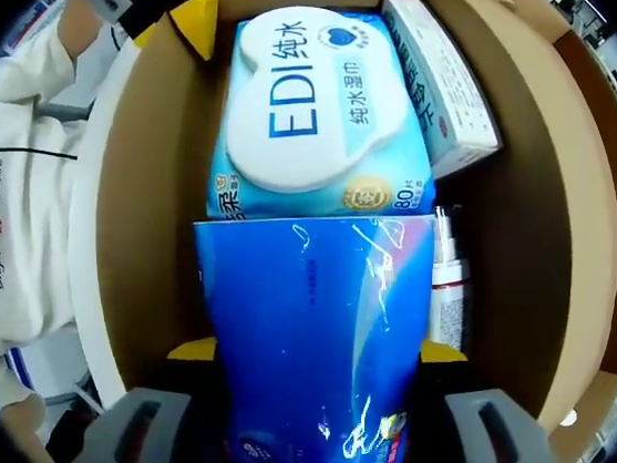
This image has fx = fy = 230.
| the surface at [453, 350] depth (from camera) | 7.6 cm |
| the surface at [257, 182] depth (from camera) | 7.9 cm |
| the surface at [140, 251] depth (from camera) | 7.2 cm |
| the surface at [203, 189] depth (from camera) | 12.4 cm |
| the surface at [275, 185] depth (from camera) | 7.8 cm |
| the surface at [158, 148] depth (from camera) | 8.5 cm |
